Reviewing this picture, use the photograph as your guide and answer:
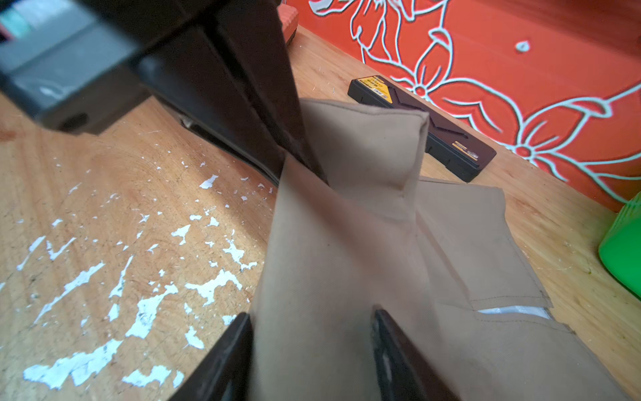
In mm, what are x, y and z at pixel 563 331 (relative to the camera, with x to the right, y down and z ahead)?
(226, 115, 204)

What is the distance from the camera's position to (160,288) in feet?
0.50

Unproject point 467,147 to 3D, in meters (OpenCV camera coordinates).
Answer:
(0.241, -0.072, 0.354)

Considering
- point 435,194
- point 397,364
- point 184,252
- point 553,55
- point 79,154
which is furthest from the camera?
point 553,55

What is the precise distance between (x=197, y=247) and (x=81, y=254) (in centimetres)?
7.1

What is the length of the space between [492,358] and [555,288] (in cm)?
14.8

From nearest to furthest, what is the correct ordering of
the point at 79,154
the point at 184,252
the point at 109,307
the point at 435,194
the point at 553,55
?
the point at 109,307
the point at 184,252
the point at 79,154
the point at 435,194
the point at 553,55

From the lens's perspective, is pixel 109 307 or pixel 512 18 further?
pixel 512 18

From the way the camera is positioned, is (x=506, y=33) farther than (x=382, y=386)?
Yes

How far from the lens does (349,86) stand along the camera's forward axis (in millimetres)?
458

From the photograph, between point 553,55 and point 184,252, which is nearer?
point 184,252

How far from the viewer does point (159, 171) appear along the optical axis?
212 millimetres

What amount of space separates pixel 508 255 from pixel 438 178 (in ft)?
0.39

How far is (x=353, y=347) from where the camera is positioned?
9.2 cm

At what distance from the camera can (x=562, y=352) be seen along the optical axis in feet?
0.62

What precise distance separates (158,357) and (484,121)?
0.63m

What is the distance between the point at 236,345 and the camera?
0.07 metres

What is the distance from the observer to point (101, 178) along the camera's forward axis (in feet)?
0.63

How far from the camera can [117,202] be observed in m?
0.18

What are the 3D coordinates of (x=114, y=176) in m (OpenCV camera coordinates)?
(-0.176, -0.016, 0.197)

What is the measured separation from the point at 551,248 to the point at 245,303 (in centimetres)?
37.8

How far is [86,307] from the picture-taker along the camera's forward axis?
13.6 cm

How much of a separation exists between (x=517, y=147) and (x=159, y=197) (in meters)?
0.62
